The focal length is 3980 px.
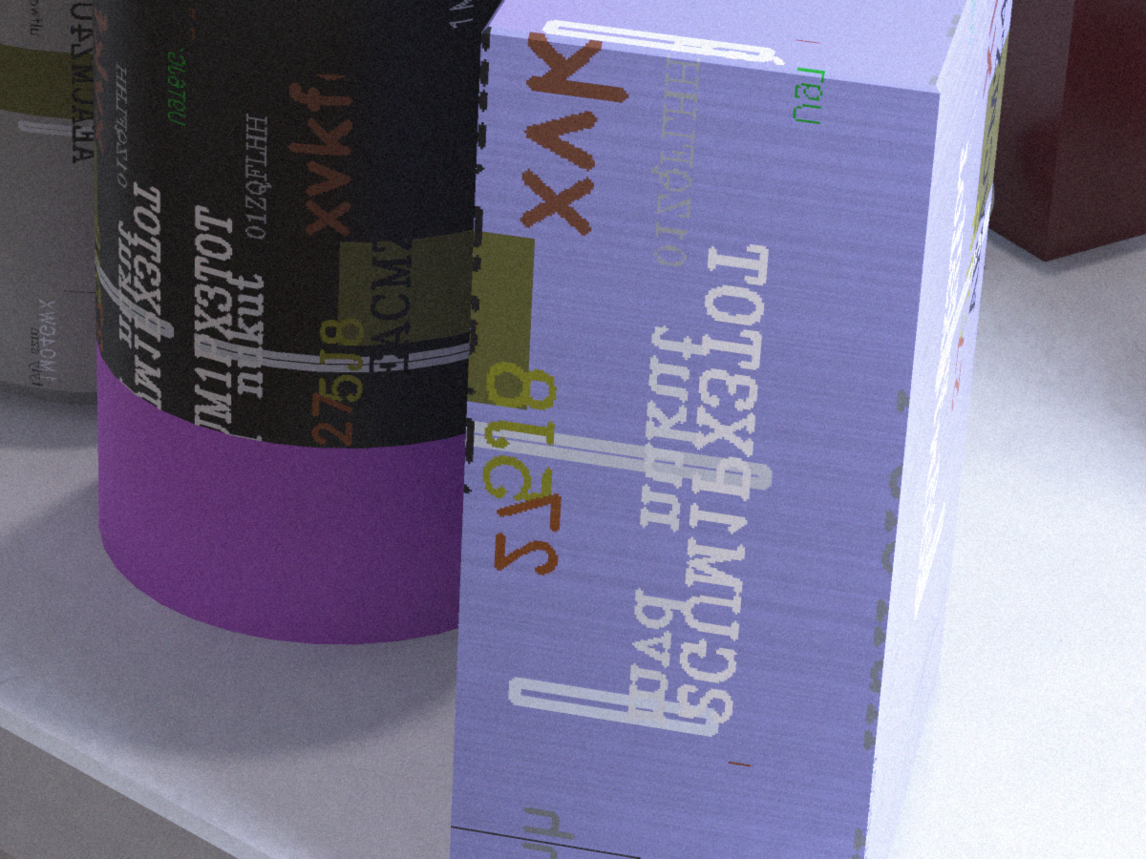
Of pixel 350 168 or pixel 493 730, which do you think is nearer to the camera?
pixel 493 730

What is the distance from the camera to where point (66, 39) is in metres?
0.739

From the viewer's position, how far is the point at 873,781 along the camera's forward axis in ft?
1.989

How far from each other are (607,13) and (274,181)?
0.115 meters

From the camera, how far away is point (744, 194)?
1.846ft

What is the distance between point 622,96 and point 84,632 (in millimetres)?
194

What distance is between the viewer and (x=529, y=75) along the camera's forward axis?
0.562 meters

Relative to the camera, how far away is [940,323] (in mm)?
604

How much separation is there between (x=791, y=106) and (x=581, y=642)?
0.096 metres

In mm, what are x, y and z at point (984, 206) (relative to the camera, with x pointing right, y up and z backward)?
(67, 37, -654)

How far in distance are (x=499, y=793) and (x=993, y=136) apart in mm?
136

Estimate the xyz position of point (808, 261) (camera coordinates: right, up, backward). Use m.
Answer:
(0.033, 0.024, -0.565)

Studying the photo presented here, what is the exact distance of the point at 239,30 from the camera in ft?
2.148

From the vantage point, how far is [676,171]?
0.563m

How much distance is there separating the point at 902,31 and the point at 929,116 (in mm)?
20

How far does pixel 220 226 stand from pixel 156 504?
0.201 ft

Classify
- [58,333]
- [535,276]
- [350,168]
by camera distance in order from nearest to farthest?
[535,276]
[350,168]
[58,333]

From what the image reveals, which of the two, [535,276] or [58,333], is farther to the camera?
[58,333]

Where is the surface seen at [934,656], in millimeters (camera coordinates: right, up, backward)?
(63, -39, -692)

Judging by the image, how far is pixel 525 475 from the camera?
23.31 inches

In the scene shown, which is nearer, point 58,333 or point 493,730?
point 493,730

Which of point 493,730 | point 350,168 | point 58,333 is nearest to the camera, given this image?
point 493,730

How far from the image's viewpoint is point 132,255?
69.0 cm
